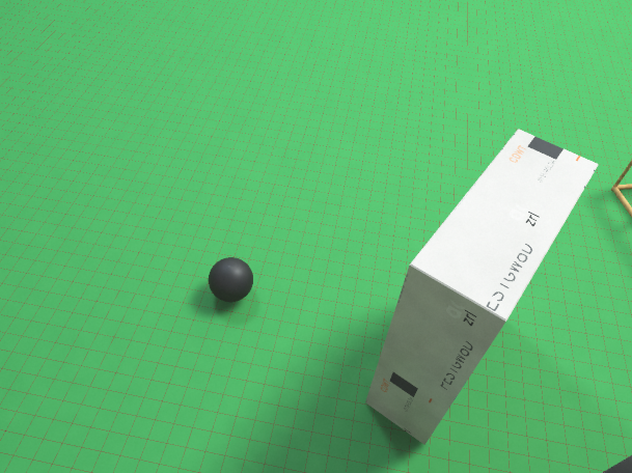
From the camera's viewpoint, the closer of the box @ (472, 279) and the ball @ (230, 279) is the box.
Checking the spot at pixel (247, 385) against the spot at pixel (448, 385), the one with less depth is the spot at pixel (448, 385).
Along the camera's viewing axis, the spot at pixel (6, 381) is 448 mm out.
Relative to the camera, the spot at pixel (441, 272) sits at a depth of 292 mm.
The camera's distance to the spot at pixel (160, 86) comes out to 730 mm.
